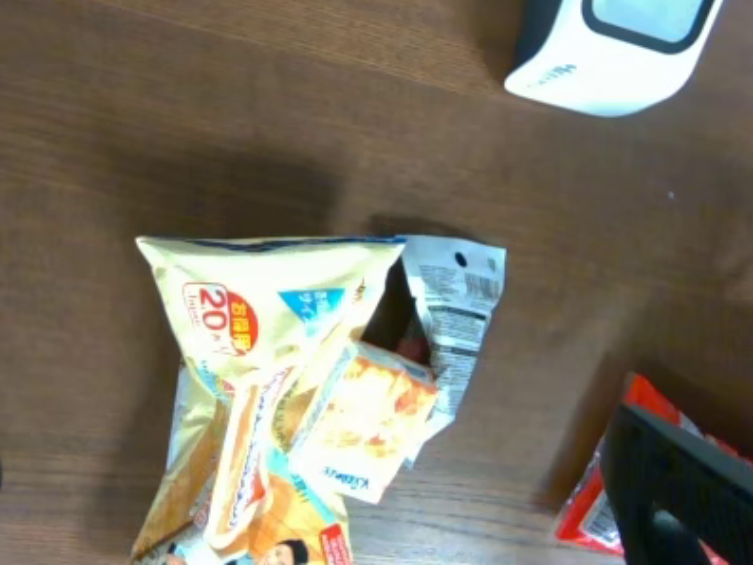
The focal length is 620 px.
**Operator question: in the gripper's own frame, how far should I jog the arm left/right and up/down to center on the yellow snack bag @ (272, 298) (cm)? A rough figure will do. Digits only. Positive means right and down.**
(-2, +8)

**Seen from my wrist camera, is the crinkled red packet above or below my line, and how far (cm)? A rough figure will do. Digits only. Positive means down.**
+26

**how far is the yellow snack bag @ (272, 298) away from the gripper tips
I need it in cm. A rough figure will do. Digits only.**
19

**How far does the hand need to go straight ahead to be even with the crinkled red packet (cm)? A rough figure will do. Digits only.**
19

